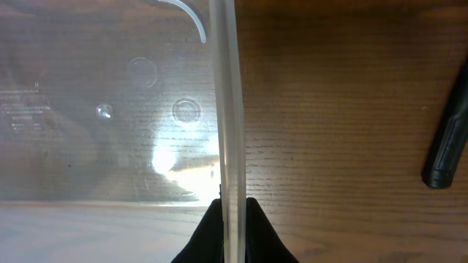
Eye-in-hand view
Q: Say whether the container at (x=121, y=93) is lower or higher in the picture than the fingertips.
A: Higher.
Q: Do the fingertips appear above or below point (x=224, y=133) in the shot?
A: Below.
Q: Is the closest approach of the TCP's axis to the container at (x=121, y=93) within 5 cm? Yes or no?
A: No.
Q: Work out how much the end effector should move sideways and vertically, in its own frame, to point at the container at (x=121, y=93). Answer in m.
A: Left 0.079 m, up 0.025 m.
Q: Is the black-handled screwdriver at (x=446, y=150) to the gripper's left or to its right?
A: Right.
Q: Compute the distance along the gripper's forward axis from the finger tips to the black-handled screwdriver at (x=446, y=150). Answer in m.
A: Around 0.067 m.
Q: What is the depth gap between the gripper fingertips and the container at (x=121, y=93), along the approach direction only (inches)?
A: Around 3.6 in.
